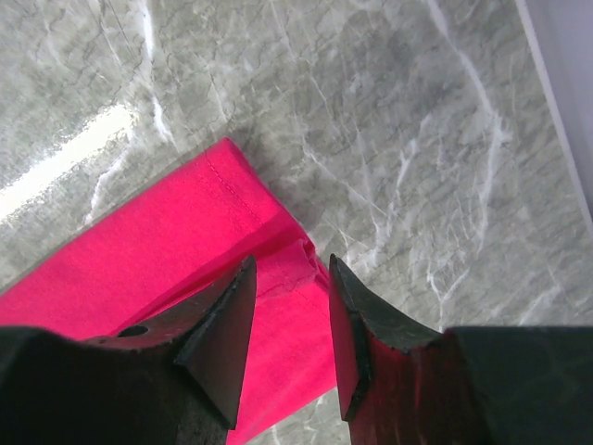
depth reading for the red cloth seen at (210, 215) (centimetres): 19.3
the red cloth left or right of hand: left
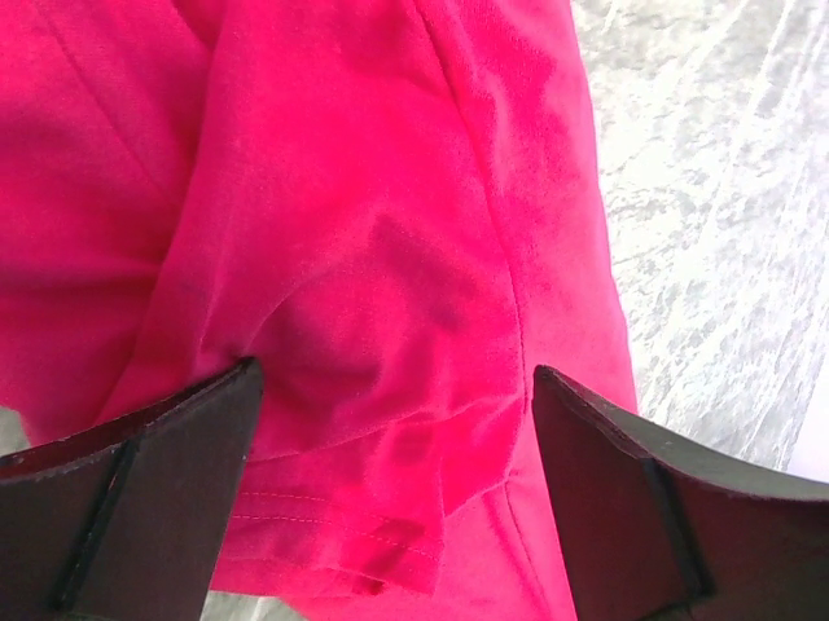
depth reading for the red cloth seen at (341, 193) (centimetres): 13.8
the red cloth left or right of hand: left
